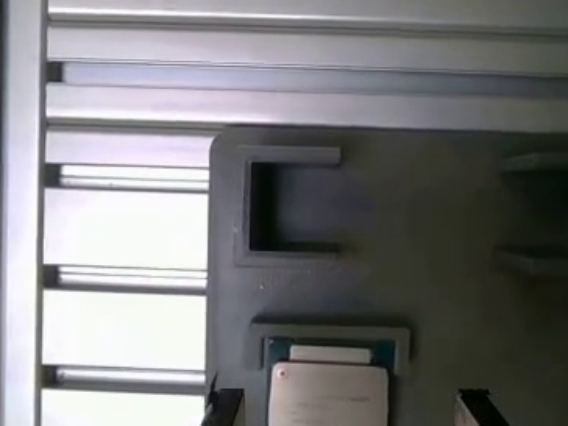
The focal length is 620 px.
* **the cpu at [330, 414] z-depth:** 21.8 centimetres
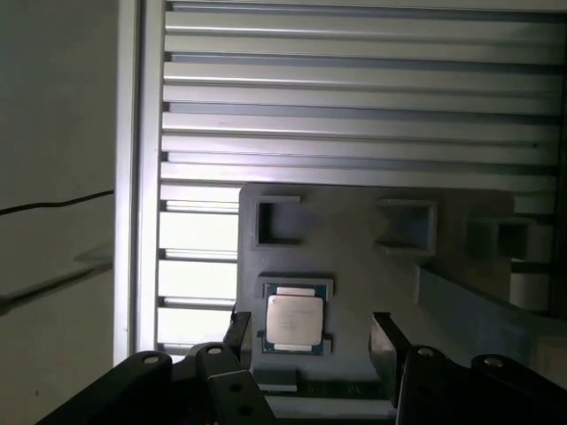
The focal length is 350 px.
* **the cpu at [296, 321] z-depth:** 26.5 centimetres
